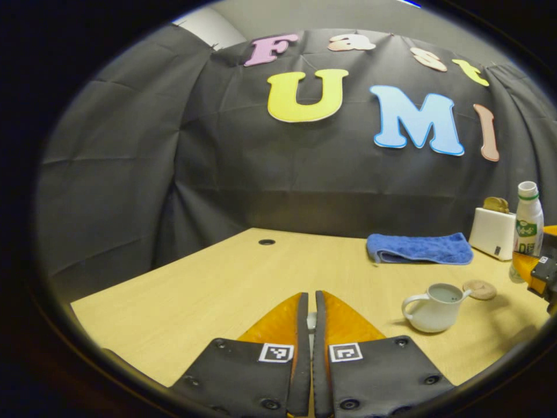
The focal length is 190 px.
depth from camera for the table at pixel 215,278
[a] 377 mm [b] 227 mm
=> [a]
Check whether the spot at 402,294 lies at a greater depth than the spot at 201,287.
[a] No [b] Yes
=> [a]
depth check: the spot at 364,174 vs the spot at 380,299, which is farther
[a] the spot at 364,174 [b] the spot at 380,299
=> [a]
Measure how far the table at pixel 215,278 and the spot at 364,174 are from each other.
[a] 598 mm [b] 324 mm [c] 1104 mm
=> [a]
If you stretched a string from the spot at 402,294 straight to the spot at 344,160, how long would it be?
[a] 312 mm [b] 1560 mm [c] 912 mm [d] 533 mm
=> [d]
